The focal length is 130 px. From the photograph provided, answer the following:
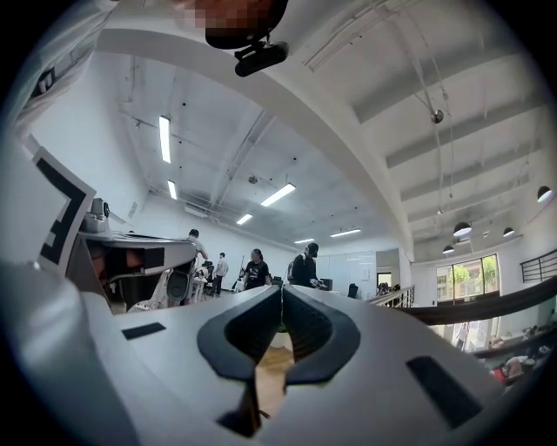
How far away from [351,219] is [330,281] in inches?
106.78

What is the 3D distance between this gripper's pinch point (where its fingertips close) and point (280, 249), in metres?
7.020

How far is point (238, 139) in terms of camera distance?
2.470 metres

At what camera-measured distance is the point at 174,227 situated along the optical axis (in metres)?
4.746

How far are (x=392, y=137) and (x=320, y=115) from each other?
2.537 meters

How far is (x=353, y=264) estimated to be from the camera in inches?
193.43

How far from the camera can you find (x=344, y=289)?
477.1cm

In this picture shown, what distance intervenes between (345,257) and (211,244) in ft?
19.395

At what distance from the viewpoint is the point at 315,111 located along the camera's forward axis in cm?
75.0

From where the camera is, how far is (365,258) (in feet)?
15.248

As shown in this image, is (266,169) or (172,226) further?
(172,226)

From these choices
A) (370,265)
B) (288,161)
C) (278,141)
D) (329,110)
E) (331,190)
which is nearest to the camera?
(329,110)

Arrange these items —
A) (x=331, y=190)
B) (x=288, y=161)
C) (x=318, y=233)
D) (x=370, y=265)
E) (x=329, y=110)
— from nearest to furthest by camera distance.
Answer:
(x=329, y=110) < (x=288, y=161) < (x=331, y=190) < (x=370, y=265) < (x=318, y=233)

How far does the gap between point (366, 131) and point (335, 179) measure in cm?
149.9

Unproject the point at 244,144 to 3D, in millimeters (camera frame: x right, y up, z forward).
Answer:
(-750, 1593, 2409)

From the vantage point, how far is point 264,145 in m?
2.693

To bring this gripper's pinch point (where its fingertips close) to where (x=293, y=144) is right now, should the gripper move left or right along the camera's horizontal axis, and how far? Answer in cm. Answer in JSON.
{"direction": "right", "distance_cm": 26.5}

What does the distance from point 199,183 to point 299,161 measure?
3.457 m

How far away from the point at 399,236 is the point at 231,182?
474.4 cm

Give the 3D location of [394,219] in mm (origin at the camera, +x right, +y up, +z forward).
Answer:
(1892, 50, 1805)

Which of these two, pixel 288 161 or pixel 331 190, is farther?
pixel 331 190

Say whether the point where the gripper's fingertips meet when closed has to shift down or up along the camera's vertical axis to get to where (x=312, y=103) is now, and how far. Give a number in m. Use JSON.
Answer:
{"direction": "up", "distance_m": 0.934}

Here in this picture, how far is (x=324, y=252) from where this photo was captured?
6.109 metres

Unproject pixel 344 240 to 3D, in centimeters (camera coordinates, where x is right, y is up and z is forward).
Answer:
(283.9, -85.4, 561.5)

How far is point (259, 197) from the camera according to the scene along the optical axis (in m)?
4.682

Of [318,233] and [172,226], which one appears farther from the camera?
[318,233]

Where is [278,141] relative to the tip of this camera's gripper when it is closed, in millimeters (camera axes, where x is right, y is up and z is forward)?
(-70, 1770, 2442)
